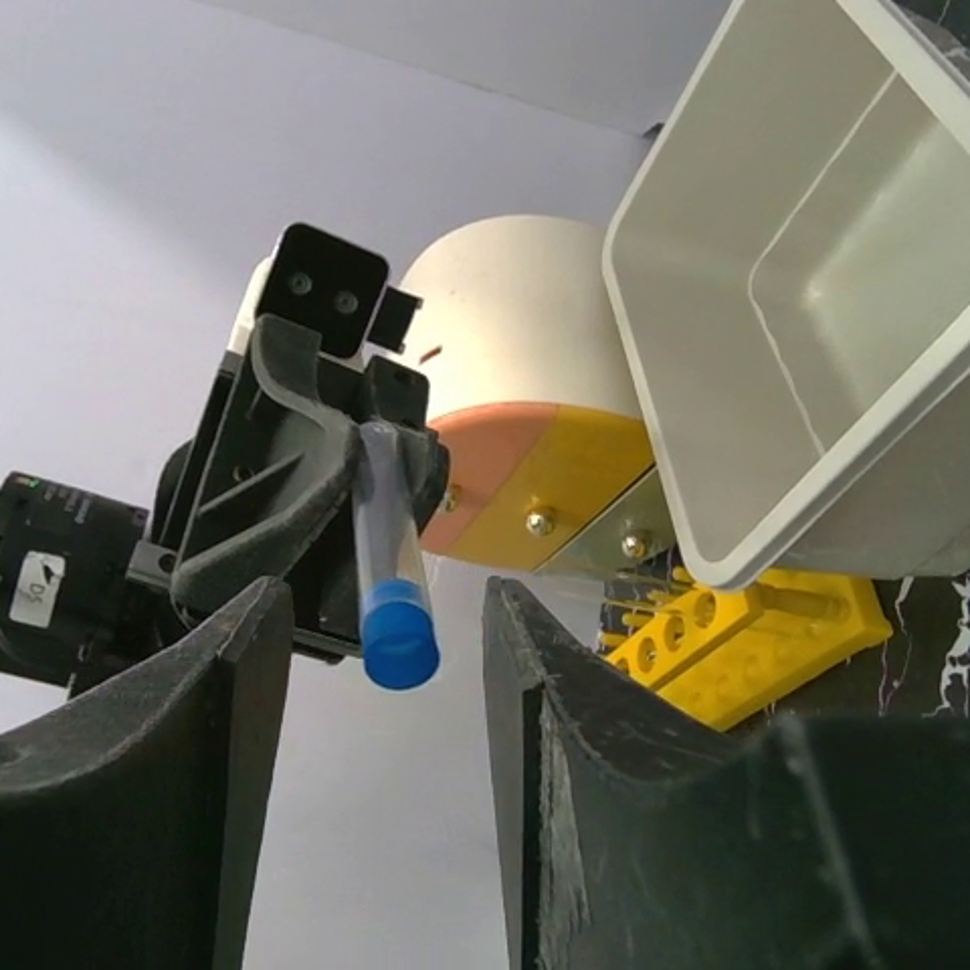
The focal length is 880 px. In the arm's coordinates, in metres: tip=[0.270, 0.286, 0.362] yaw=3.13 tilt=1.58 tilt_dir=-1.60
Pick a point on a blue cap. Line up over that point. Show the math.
Blue cap: at (401, 633)
Where the gripper would land: (381, 597)
Offset right in the picture ≈ 0.004 m
Offset up in the picture ≈ -0.009 m
Picture right, in the arm's axes = (cos(yaw), sin(yaw)) = (cos(3.13), sin(3.13)) = (-1.000, 0.012)
Picture up, in the arm's axes = (-sin(yaw), cos(yaw)) = (-0.012, -1.000)
Move = offset right × picture right + offset up × picture up = 0.004 × (-1.000, 0.012) + (-0.009) × (-0.012, -1.000) = (-0.004, 0.009) m
New position = tip + move = (0.270, 0.286) + (-0.004, 0.009) = (0.266, 0.295) m
Length of the move = √((-0.004)² + 0.009²) = 0.010 m
Lined up before moving (within 0.02 m)? 0.010 < 0.02, so yes
